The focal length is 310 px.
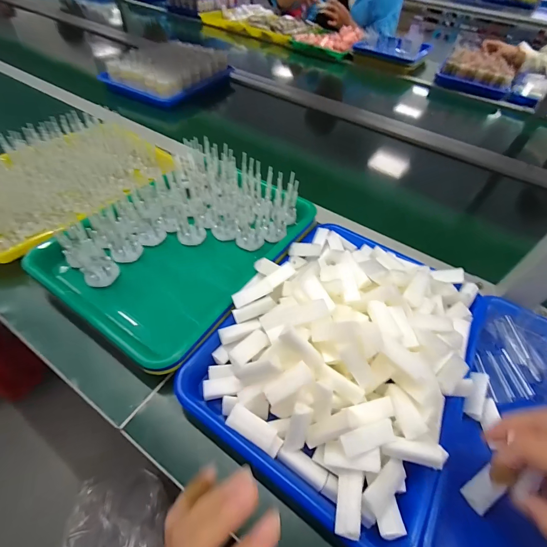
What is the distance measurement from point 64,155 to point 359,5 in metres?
1.395

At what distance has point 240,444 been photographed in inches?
10.73

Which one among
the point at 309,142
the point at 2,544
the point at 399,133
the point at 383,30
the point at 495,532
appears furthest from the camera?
the point at 309,142

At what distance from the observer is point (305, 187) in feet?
3.900

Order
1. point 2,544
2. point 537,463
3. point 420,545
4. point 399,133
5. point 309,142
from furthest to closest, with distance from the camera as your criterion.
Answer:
point 309,142, point 2,544, point 399,133, point 420,545, point 537,463

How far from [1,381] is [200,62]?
0.991m

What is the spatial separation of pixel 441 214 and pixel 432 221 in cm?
4.5

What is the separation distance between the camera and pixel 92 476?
0.771 meters

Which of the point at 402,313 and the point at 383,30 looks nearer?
the point at 402,313

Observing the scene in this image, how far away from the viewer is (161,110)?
75.7 centimetres

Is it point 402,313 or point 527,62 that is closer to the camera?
point 402,313

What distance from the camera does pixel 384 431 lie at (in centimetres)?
25.9

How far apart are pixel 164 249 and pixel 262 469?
0.984 ft

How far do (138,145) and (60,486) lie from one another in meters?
1.382

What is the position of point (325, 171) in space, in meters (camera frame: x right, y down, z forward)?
(0.206, -0.406, 1.219)

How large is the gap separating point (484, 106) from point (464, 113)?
0.060 m

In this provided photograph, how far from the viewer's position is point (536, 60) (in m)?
1.110

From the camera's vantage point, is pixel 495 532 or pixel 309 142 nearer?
pixel 495 532

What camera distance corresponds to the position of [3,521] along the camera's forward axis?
103.4 centimetres

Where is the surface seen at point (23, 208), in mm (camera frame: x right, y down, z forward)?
(-360, -93, 442)

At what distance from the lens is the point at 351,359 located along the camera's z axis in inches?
10.95

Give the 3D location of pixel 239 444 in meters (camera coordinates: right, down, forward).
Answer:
(-0.031, 0.152, 0.273)

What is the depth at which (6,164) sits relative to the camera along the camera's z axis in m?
0.470
